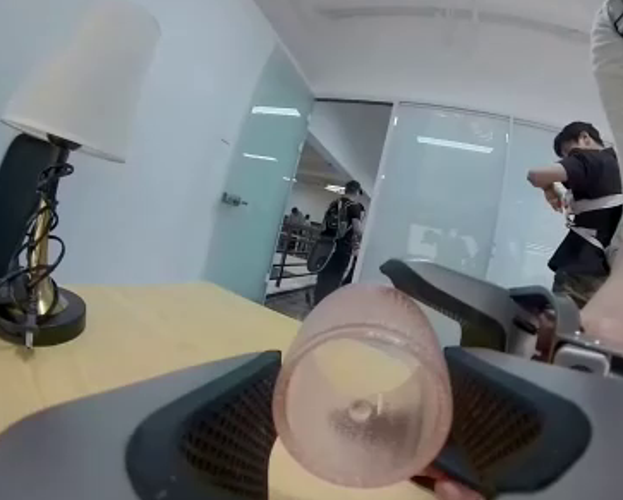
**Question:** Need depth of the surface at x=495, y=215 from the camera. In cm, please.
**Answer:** 177.1 cm

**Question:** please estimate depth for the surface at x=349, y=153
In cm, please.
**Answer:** 385.2 cm

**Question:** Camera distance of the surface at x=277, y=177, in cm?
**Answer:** 238.8 cm

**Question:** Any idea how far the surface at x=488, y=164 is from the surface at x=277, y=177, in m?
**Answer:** 1.915 m

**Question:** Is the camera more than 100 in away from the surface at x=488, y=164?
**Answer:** no

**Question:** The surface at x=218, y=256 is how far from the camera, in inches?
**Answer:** 78.8 in

